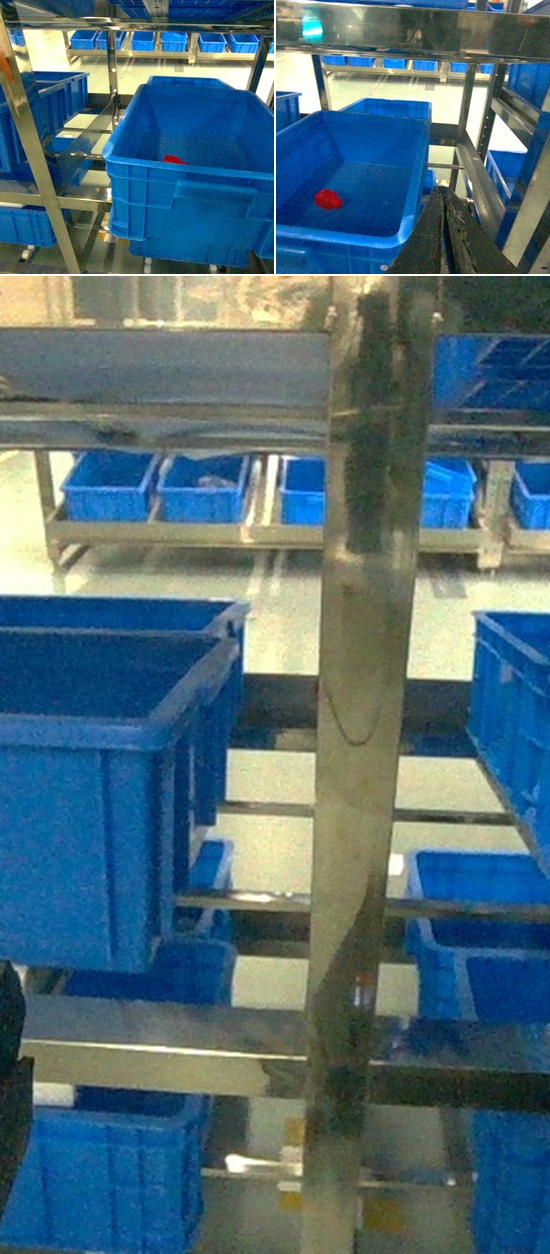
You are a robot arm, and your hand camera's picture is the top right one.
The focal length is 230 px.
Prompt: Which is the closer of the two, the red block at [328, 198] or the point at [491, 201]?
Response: The red block at [328, 198]

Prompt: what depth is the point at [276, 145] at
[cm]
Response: 49.4 centimetres

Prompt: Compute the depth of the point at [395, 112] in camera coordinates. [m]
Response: 1.104 metres

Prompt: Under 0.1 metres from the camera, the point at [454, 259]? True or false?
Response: True

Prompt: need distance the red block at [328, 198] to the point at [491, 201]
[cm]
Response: 41.6 centimetres

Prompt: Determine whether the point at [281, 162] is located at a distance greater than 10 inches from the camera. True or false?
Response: True

